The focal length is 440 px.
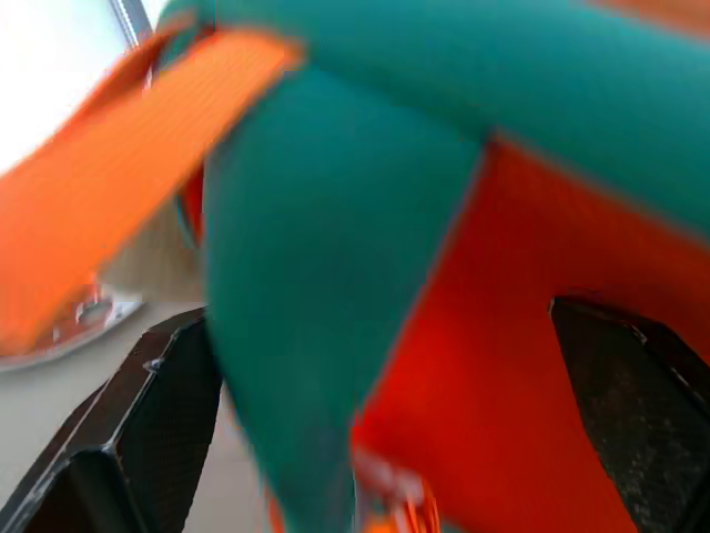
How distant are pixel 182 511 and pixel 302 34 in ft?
0.252

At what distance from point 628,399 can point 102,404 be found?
0.082 meters

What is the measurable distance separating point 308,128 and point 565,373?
70 millimetres

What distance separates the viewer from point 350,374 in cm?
7.8

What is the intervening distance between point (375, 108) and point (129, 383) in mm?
53

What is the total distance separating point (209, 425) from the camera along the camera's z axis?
0.259ft

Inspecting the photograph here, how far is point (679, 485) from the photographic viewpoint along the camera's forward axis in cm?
6.2

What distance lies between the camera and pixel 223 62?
6.4 centimetres

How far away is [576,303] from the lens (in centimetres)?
8.1

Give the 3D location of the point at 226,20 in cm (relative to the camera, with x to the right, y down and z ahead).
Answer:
(-1.9, -3.9, 6.8)

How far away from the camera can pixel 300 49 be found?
0.062 m

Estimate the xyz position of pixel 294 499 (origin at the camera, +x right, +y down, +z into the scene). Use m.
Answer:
(-0.012, 0.050, 0.093)

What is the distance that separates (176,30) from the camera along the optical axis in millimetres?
76

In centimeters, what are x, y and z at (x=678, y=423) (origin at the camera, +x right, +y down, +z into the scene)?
(4.7, 2.2, 6.2)

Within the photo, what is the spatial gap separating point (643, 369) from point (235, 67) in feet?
0.253

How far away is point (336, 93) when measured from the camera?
0.060 metres

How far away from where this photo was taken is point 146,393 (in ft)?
0.205

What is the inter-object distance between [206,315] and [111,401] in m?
0.022
